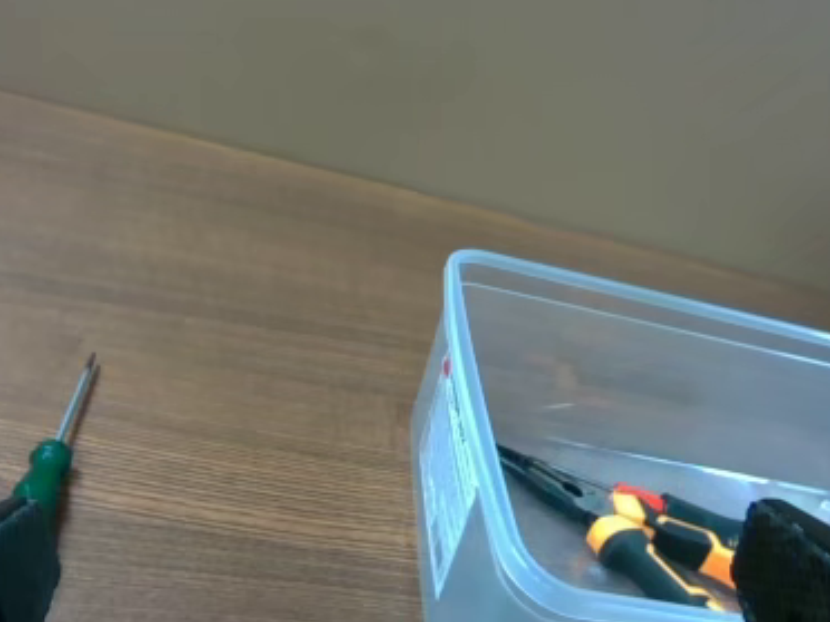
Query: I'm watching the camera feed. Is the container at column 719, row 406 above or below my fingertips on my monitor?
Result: above
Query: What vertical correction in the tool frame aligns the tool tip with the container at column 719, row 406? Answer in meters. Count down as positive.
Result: 0.160
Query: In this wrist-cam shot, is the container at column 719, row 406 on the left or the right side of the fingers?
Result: right
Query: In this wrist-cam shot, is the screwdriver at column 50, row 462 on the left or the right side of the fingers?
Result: left
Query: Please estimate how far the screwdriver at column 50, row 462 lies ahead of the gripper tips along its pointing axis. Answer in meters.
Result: 0.145
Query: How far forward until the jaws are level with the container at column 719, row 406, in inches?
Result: 9.7
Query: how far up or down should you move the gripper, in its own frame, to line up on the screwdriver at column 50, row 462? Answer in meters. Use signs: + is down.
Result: 0.112
